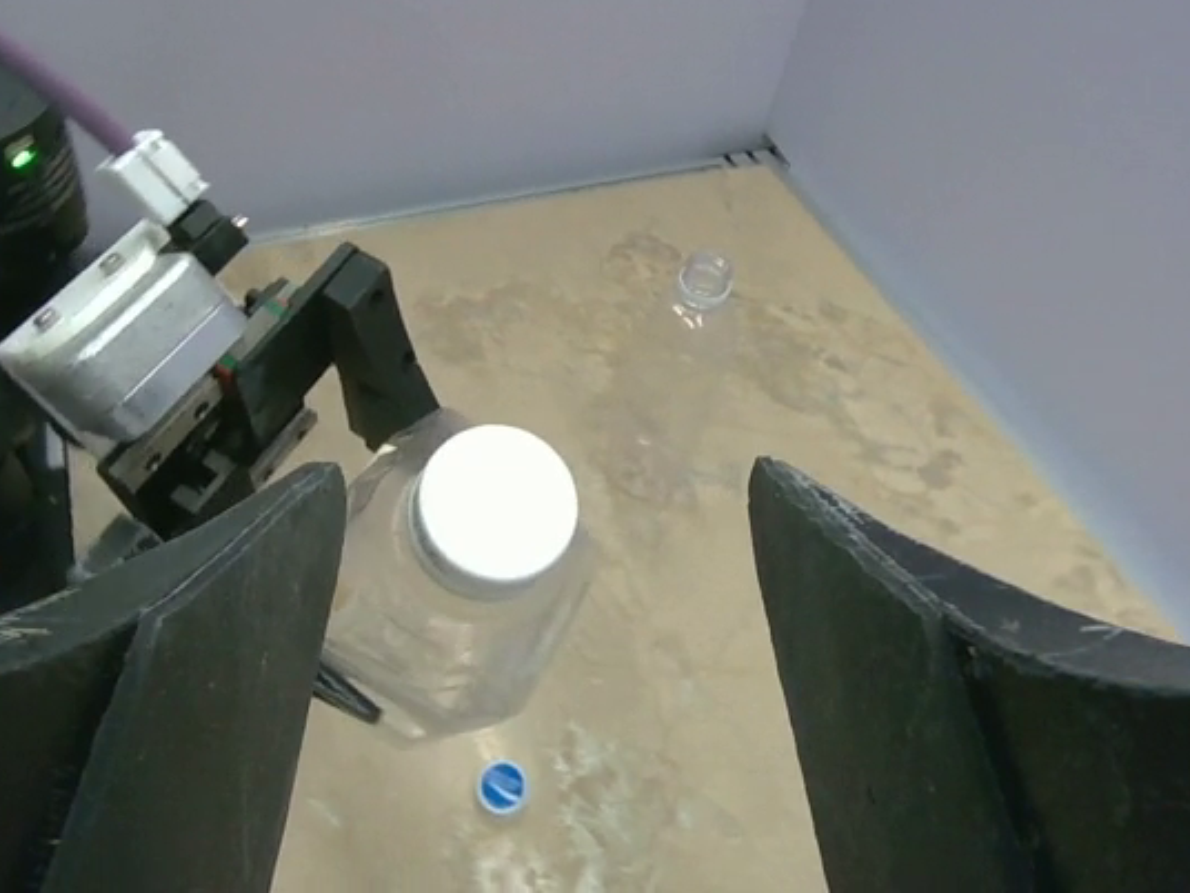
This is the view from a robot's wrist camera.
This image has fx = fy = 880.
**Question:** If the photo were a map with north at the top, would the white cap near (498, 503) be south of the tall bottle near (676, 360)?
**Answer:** yes

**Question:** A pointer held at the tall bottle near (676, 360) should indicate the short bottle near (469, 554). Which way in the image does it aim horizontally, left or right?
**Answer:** left

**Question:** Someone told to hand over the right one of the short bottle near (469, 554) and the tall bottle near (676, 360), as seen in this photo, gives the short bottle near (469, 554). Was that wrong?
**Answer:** yes

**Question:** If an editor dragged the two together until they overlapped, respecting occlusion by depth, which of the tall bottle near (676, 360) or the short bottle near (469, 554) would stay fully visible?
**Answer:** the short bottle

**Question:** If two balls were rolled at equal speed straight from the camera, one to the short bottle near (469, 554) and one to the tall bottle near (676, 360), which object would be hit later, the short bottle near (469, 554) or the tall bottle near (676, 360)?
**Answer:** the tall bottle

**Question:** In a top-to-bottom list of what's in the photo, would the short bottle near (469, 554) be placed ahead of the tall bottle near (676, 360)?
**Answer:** no

